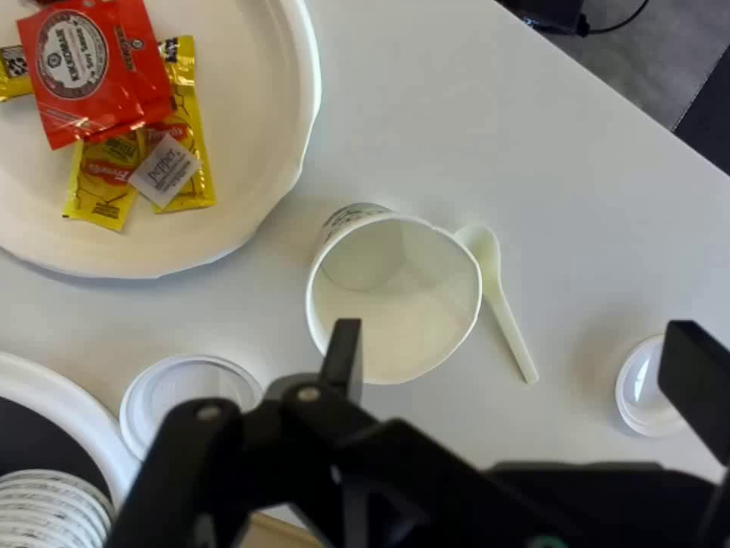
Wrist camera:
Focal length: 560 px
### Say whether pixel (627,72) is located less than 100 in from the camera that shot this.
yep

### What depth does the camera see pixel (683,33) at, in inches?
The depth is 53.5 in.

### Compute the depth of the spoon at (499,300) in camera coordinates. (in inches)
15.7 in, roughly.

